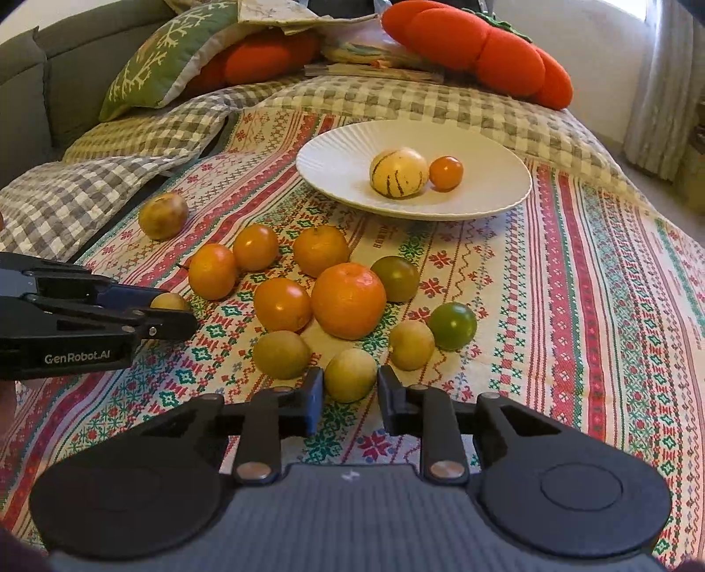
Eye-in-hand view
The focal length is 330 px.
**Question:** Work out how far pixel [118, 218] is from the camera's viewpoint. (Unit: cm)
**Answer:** Roughly 31.4 cm from the viewpoint.

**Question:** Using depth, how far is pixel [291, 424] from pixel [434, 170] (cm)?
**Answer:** I'd say 26.7 cm.

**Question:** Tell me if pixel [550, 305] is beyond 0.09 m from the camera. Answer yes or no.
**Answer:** yes

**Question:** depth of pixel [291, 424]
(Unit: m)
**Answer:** 0.089 m.

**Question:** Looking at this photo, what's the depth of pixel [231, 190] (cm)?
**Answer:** The camera is 33.0 cm from pixel [231, 190].

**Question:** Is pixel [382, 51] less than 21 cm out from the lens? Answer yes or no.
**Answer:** no

